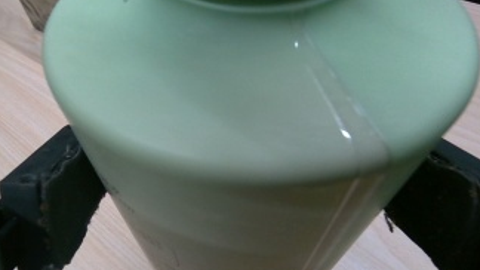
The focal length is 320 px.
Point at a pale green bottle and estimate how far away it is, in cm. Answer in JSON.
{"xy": [262, 85], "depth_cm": 4.9}
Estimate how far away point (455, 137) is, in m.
0.26
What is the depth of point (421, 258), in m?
0.20
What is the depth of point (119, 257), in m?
0.20
